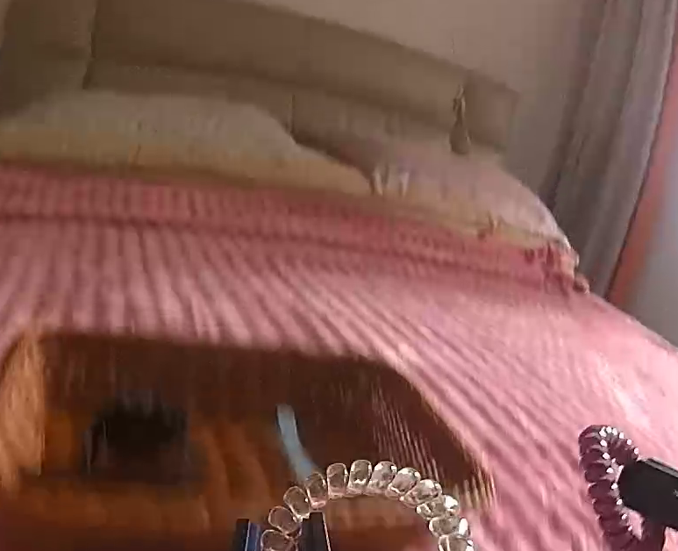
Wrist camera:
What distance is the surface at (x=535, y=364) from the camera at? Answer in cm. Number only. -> 71.8
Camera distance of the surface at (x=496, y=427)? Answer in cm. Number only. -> 49.8
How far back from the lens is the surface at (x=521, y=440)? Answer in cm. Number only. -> 48.7
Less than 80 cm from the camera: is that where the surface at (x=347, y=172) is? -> Nope
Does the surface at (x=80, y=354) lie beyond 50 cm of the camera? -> Nope
